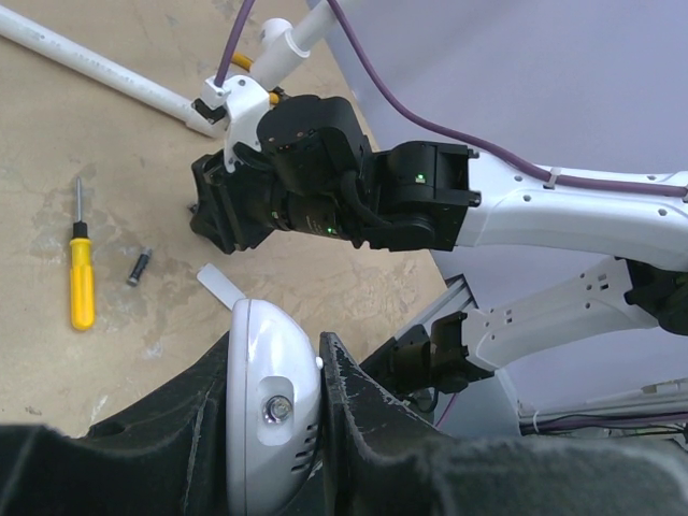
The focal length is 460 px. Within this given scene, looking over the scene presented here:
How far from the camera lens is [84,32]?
19.35 inches

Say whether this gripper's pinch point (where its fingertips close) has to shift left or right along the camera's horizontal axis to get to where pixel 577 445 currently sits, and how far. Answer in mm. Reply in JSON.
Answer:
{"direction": "right", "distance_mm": 36}

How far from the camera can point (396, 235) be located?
1.165 feet

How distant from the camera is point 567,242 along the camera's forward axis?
36.3 centimetres

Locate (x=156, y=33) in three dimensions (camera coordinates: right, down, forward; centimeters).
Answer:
(-23.8, -28.4, 56.7)

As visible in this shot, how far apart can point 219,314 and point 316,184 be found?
222mm

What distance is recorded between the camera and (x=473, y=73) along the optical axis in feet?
2.599

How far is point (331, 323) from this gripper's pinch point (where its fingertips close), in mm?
474

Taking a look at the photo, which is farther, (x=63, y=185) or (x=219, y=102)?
(x=63, y=185)

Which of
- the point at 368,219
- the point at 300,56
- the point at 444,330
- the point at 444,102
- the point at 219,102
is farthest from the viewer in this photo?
the point at 444,102

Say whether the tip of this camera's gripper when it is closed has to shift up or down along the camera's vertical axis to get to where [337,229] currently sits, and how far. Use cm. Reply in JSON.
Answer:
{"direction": "up", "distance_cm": 4.9}

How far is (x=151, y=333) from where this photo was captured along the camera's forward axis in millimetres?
433

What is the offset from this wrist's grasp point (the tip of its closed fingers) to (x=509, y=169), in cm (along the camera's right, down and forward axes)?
(14.4, -9.3, 21.6)

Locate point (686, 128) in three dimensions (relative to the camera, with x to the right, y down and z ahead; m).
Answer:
(0.468, -0.178, 0.665)

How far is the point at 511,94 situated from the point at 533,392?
55.1 cm

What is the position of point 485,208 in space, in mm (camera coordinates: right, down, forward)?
(102, -36, 343)

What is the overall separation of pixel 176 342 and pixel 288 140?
0.247m

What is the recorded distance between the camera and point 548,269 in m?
0.815

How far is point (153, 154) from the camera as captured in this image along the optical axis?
0.503 m

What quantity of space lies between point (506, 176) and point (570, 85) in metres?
0.468

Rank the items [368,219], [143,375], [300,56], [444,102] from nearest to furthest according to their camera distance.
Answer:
[368,219], [143,375], [300,56], [444,102]

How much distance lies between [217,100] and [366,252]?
39.4 centimetres

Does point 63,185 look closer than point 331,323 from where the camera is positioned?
Yes

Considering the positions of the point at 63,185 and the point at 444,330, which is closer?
the point at 63,185

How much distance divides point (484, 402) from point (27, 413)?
27.53 inches

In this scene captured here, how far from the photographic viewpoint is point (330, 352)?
0.395ft

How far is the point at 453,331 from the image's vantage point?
58.4 cm
